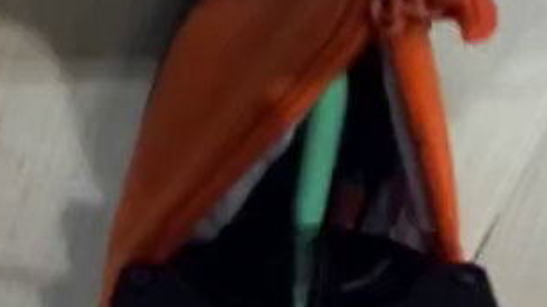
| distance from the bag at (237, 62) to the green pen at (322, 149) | 37 mm |
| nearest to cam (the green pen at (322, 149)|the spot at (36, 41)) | the green pen at (322, 149) |
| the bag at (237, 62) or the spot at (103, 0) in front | the bag at (237, 62) |
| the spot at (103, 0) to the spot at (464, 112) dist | 150 mm |
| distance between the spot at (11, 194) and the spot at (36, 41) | 59 mm |
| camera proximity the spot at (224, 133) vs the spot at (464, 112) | the spot at (224, 133) |
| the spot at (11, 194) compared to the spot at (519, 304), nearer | the spot at (11, 194) |
